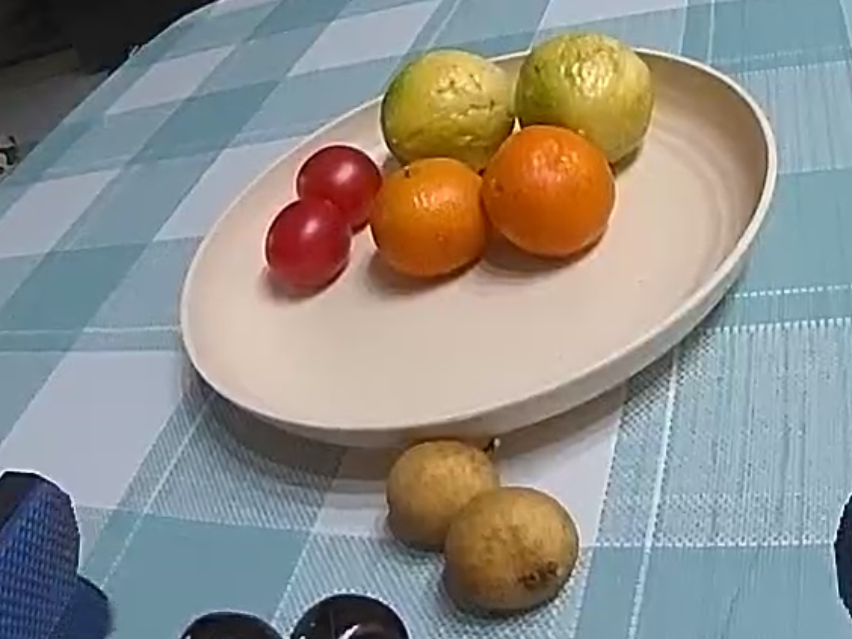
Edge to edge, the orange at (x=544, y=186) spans 4 cm.
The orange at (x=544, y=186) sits 27 cm from the camera.
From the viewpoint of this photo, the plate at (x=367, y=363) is 28 cm away.
